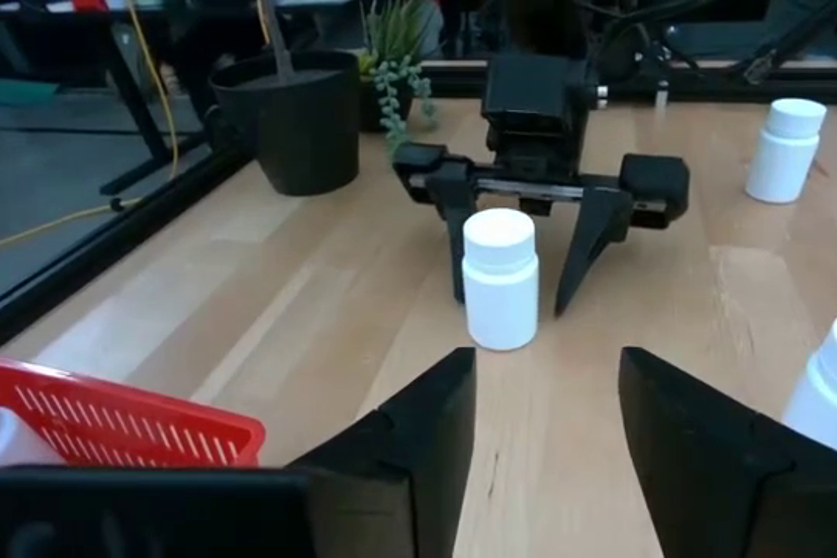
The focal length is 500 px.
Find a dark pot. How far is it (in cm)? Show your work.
Location: (295, 118)
Opposite edges: (233, 123), (357, 123)
Size in pixels = 357 - 233 = 124 px
Real size ≈ 9.6 cm
Distance = focal length · real size / size in pixels = 500 · 9.6 / 124 = 38.7 cm
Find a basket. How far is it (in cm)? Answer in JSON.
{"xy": [113, 425], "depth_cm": 19.7}
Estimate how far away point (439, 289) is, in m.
0.322
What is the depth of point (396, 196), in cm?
42.8
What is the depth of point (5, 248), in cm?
197.8
